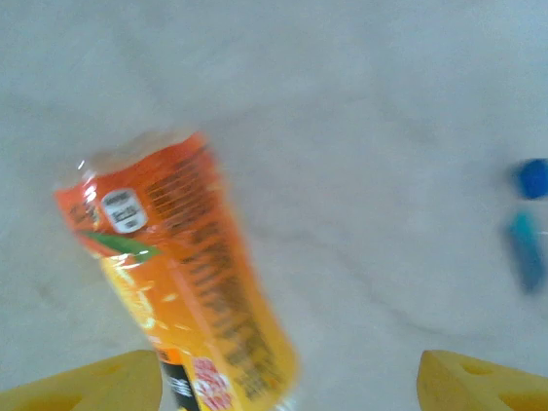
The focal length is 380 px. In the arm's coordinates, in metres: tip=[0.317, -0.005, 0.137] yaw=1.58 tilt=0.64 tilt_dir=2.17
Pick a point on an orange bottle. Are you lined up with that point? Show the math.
Orange bottle: pixel (186, 294)
Going straight down, the gripper lands at: (201, 301)
Offset right in the image ≈ -0.005 m
Offset up in the image ≈ 0.003 m
Image right, in the arm's axes = (cos(yaw), sin(yaw)) = (cos(1.58), sin(1.58)) = (-0.009, 1.000)
Image up, in the arm's axes = (-sin(yaw), cos(yaw)) = (-1.000, -0.009)
Move = offset right × image right + offset up × image up = -0.005 × (-0.009, 1.000) + 0.003 × (-1.000, -0.009) = (-0.003, -0.005) m
Target = tip + move = (0.317, -0.005) + (-0.003, -0.005) = (0.314, -0.010) m
Length of the move = √((-0.003)² + (-0.005)²) = 0.006 m
Lined up (within 0.02 m)? 0.006 < 0.02, so yes
